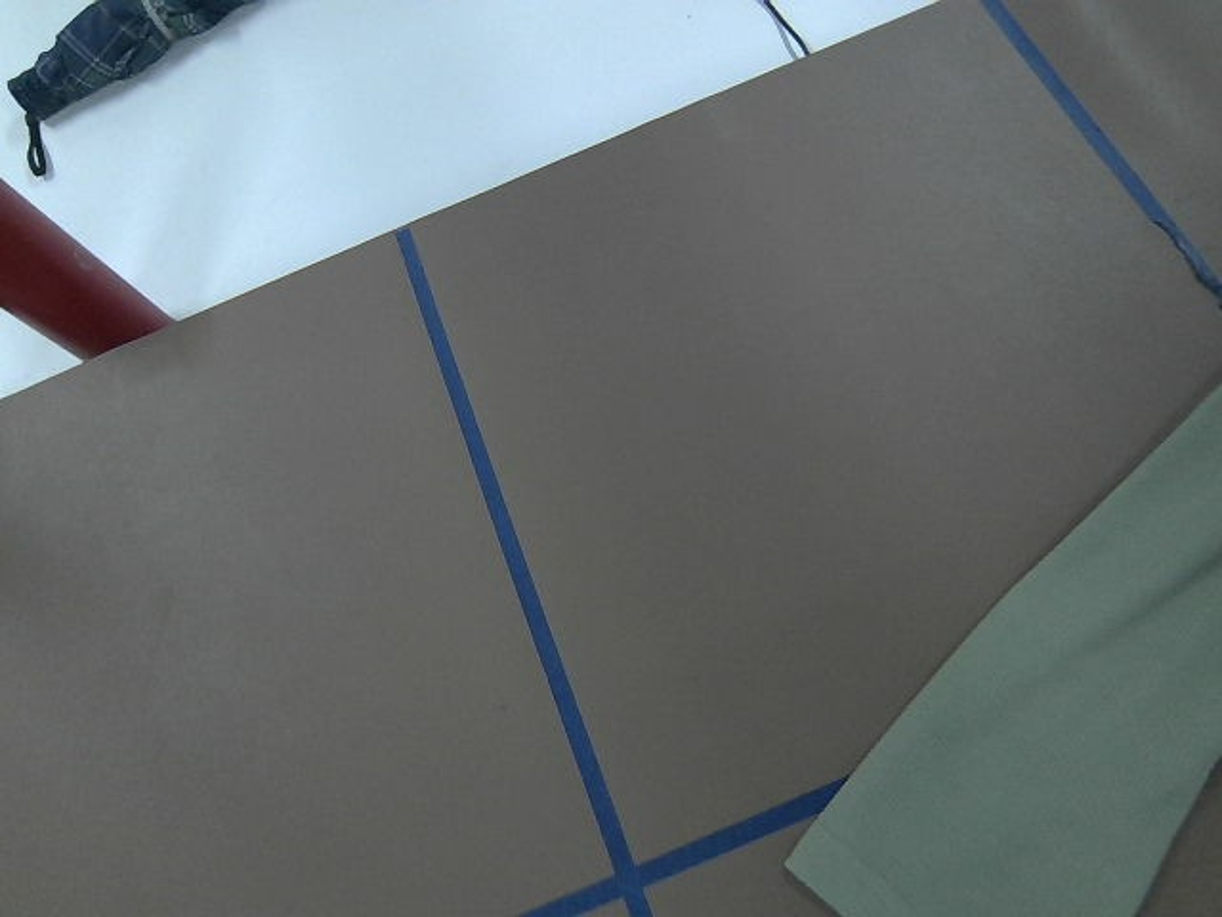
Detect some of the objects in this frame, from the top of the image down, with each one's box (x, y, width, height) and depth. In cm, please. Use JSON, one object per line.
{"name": "plaid folded umbrella", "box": [8, 0, 246, 176], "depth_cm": 74.6}
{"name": "red cylinder", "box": [0, 181, 174, 178], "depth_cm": 56.5}
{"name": "green cloth", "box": [787, 390, 435, 527], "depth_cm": 40.8}

